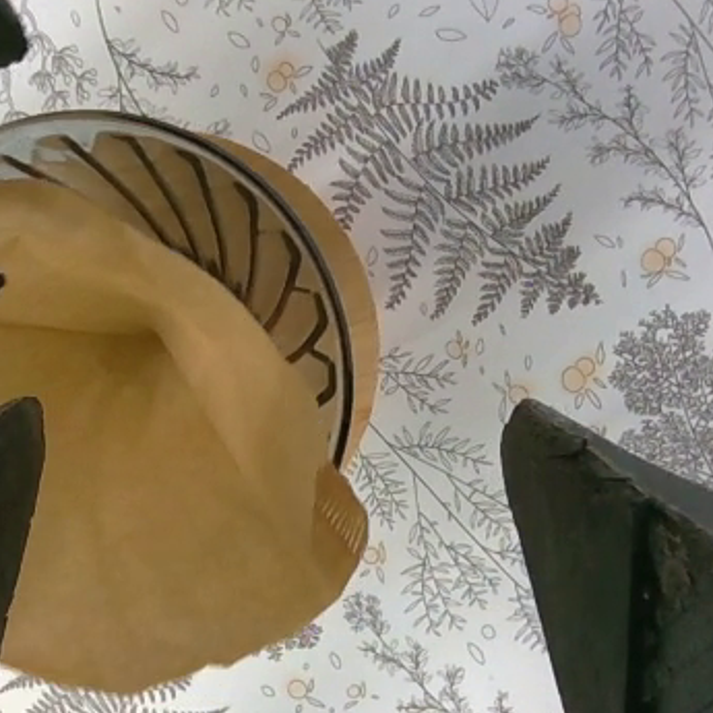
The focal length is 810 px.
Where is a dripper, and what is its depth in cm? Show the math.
Pixel: (267, 267)
Edges: (10, 125), (355, 355)
Size in the image = √((355 − 10)² + (355 − 125)²) = 415 px
Real size ≈ 8.5 cm
Depth = focal length × real size / size in the image = 810 × 8.5 / 415 = 16.6 cm
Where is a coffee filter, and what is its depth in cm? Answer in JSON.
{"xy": [81, 486], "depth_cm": 18.6}
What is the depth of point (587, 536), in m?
0.110
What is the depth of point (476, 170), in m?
0.346
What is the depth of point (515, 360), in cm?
35.0
